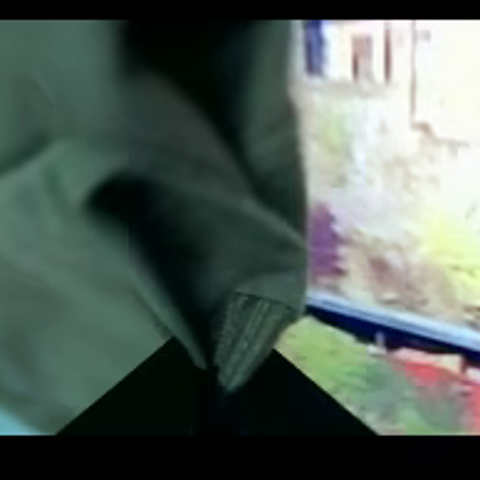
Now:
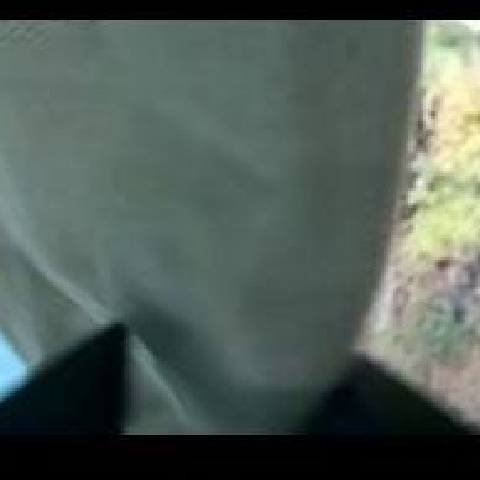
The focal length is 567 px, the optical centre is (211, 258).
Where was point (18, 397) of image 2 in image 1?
on the gripper
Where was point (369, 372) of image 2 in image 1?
on the gripper
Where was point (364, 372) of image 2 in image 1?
on the gripper
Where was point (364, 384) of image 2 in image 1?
on the gripper
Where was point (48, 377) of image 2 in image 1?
on the gripper
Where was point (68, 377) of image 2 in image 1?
on the gripper
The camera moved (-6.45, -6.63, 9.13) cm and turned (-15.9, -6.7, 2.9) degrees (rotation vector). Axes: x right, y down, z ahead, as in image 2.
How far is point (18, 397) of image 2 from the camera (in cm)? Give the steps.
Match in image 1: it moves with the camera, so can't triangulate
Estimated depth ~ 13.4 cm
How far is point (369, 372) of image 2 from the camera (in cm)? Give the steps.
Match in image 1: it moves with the camera, so can't triangulate
Estimated depth ~ 15.2 cm
